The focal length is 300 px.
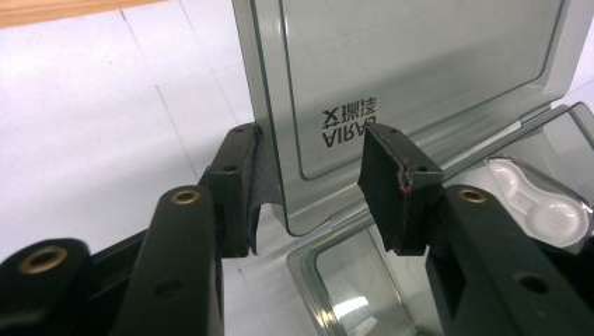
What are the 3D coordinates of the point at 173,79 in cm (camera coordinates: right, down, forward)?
(-6.5, -4.7, 16.1)

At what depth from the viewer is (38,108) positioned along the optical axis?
5.48 inches

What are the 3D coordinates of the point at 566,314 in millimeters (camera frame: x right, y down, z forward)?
(40, 21, 44)

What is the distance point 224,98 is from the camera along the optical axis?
165 mm

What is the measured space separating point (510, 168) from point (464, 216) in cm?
11.3

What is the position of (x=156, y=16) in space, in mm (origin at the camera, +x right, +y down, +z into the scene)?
(-78, -85, 169)

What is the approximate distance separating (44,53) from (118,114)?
0.046m

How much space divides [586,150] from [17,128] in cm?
29.2

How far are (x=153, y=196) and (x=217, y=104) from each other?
58 mm

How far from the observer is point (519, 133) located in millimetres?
160

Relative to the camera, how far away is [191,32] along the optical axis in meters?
0.172

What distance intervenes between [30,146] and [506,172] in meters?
0.226

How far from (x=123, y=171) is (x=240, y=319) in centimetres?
8.7

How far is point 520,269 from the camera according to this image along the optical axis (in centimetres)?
5.2

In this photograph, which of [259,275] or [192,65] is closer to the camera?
[259,275]

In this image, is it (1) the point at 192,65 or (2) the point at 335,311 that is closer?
(2) the point at 335,311

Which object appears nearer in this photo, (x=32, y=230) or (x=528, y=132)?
(x=32, y=230)

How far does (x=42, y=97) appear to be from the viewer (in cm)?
14.1

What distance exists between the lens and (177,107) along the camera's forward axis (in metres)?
0.157

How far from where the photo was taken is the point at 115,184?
13.8cm

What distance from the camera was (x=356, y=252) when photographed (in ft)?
0.513
